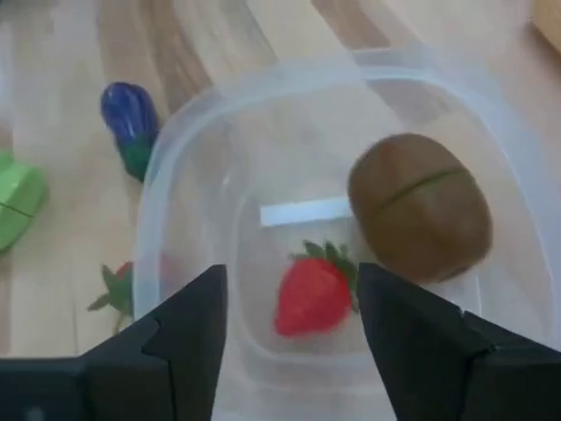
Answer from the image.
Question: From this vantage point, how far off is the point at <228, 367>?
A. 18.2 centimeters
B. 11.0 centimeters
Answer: A.

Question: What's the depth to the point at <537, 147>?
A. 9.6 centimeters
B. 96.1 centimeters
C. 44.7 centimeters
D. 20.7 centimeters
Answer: D.

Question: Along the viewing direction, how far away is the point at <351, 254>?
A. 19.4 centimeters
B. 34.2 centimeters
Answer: A.

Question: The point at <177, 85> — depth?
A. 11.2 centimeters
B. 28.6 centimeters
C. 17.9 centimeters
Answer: B.

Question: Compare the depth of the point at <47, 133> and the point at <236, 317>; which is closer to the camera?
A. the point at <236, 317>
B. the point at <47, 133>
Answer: A.

